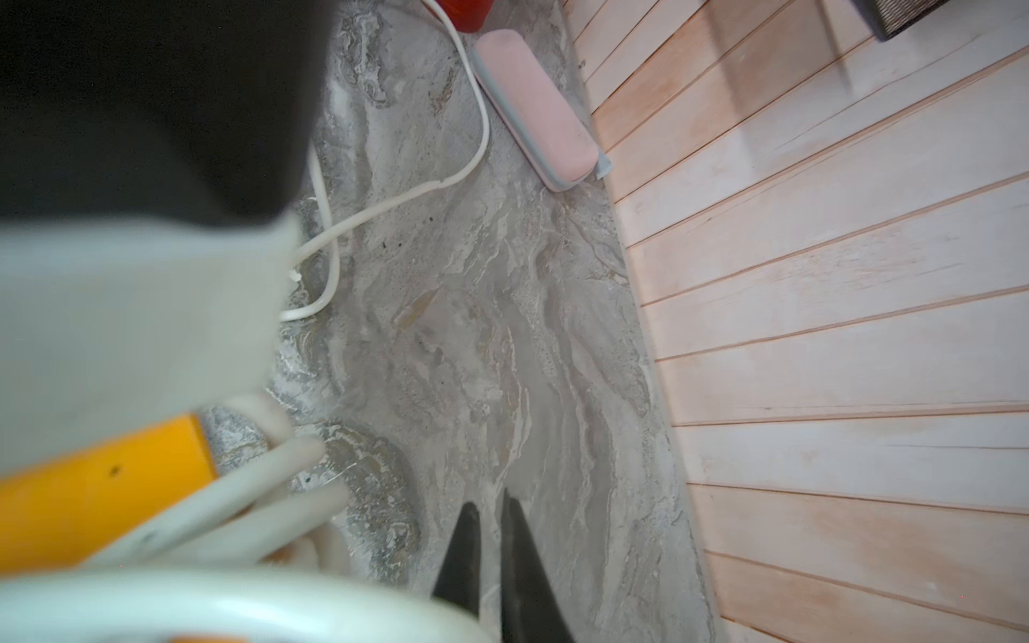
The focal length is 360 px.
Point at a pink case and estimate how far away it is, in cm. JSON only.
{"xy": [555, 141], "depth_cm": 39.0}
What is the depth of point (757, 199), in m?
0.37
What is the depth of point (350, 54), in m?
0.34
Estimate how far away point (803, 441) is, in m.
0.35
